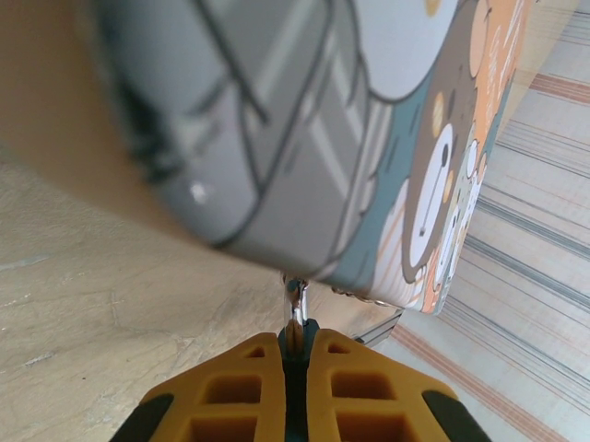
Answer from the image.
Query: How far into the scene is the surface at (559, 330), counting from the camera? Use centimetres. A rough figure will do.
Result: 59cm.
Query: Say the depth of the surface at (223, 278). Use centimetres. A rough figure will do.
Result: 20cm, roughly.
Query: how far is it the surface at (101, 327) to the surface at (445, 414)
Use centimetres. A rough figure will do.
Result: My estimate is 14cm.
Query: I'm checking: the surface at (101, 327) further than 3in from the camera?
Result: Yes
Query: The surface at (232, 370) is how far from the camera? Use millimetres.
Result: It's about 72mm away.
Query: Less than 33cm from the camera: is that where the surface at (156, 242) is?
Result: Yes
